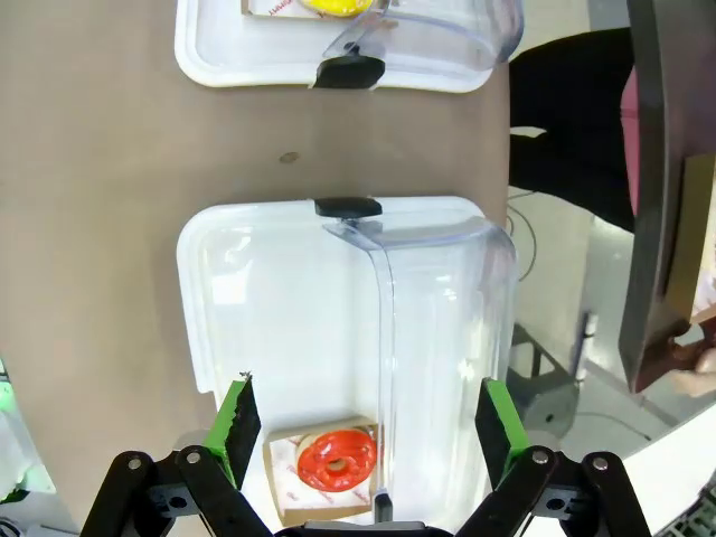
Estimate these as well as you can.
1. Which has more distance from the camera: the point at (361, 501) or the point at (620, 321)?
The point at (620, 321).
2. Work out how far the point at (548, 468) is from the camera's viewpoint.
83 mm.
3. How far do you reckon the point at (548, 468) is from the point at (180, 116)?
374 mm.
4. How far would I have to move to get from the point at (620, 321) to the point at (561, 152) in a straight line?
1613 mm.
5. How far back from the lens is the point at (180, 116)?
327 mm.
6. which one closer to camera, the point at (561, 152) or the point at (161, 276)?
The point at (161, 276).
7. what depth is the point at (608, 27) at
1375 mm.
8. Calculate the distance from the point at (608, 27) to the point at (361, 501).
2067 mm.
